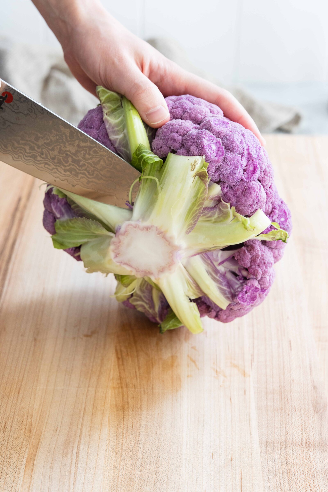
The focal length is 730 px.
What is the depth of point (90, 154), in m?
0.43
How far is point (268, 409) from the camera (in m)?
0.46
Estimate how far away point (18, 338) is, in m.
0.49
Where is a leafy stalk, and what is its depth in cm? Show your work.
Position in the image: (102, 210)
Edge pixels: (65, 192), (129, 220)
Size in the image = sqrt((129 - 65)**2 + (220 - 192)**2) = 70 px
Real size ~ 4.3 cm
Depth = focal length * real size / size in the image = 730 * 4.3 / 70 = 44.8 cm
